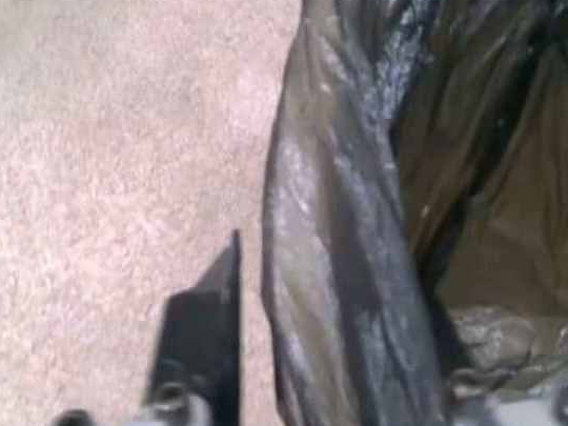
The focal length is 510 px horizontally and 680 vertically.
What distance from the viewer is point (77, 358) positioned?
0.326 meters

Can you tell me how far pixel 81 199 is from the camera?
1.240 feet

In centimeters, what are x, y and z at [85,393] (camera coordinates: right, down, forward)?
(-12.7, 8.7, 31.8)

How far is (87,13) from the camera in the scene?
461 mm

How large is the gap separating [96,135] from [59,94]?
0.049 metres

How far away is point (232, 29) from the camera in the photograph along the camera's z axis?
1.498 feet

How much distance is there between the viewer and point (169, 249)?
1.193 ft

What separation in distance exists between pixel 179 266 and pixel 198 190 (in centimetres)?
4.9

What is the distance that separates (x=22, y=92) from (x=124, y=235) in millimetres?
144

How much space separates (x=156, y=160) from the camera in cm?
39.6

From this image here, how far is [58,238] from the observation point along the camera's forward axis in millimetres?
363

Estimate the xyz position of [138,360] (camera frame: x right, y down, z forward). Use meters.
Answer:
(-0.095, 0.073, 0.330)

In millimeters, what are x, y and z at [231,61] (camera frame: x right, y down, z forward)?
(-44, -94, 441)

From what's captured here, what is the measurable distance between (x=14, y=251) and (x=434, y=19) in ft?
1.022

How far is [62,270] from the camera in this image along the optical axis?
0.352 metres

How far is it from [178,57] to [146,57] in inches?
1.06

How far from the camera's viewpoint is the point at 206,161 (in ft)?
1.302

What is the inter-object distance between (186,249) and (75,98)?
14.6cm
